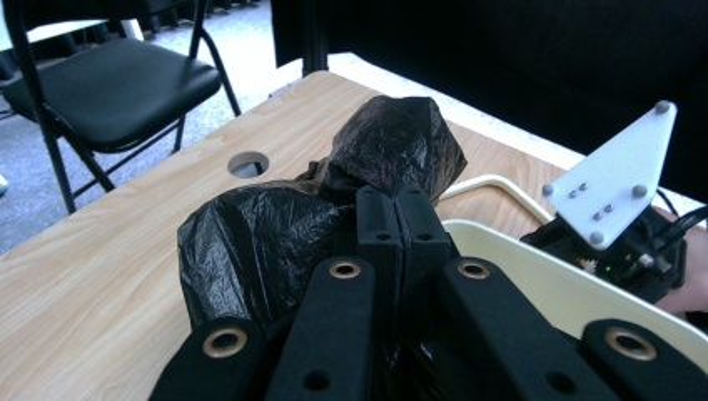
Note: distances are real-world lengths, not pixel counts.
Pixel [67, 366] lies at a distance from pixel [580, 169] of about 0.39 m.
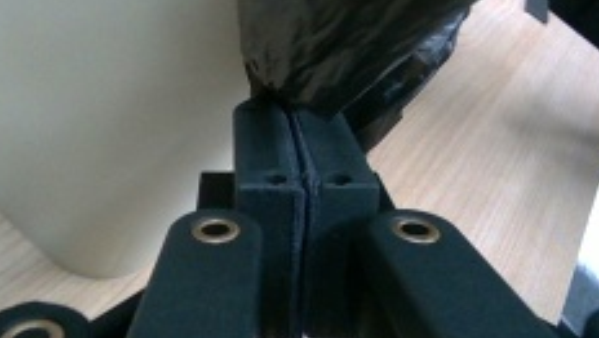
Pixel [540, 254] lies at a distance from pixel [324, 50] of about 0.25 m.
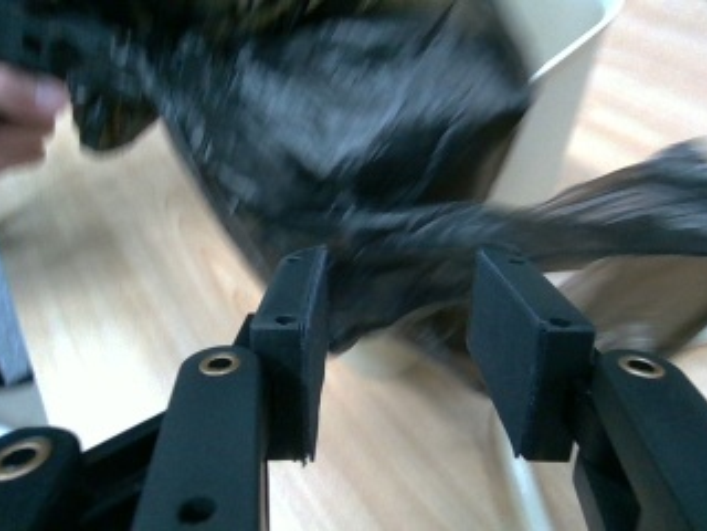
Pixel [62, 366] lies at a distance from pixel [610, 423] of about 0.31 m.
